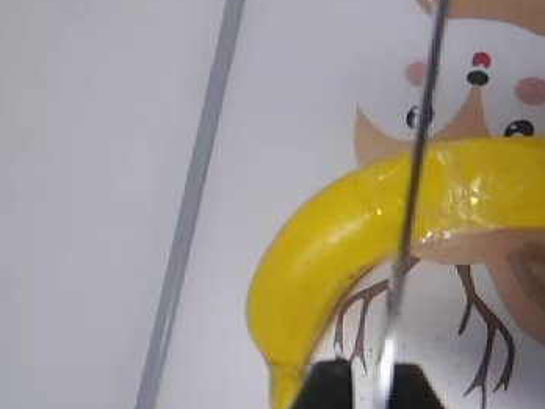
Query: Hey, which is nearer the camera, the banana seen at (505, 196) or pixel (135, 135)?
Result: the banana seen at (505, 196)
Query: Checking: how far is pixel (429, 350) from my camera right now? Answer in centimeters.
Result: about 28.6 cm
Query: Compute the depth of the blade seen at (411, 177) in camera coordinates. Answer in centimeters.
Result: about 26.2 cm
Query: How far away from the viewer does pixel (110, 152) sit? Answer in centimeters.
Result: about 33.8 cm
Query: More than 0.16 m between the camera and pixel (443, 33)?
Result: yes
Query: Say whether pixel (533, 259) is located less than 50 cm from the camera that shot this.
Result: yes
